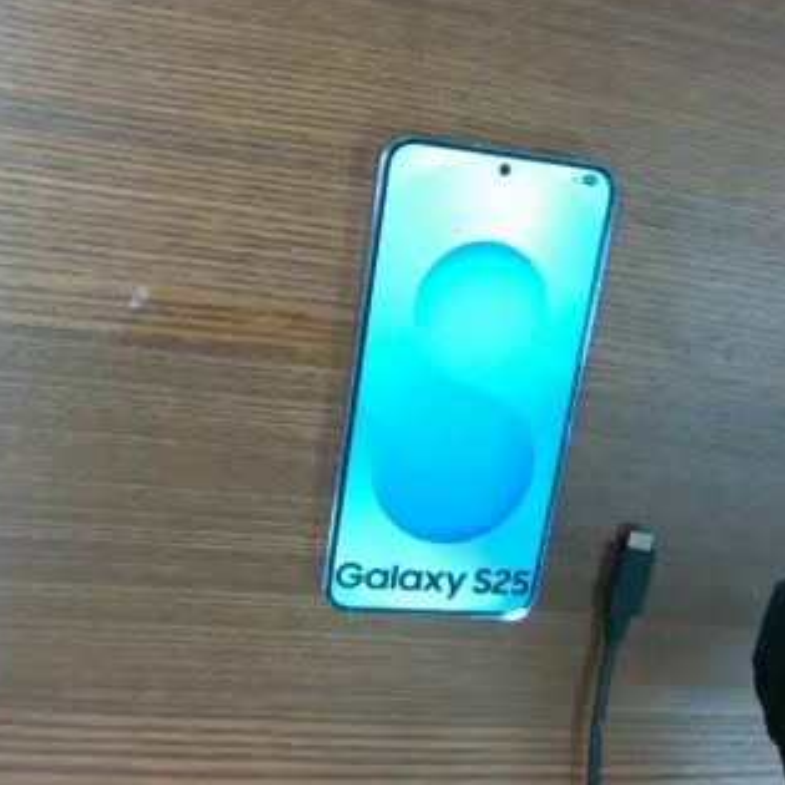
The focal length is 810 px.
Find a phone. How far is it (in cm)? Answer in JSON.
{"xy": [489, 225], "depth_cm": 23.5}
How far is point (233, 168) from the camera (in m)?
0.226
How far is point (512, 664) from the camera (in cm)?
28.0
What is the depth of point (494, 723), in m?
0.284
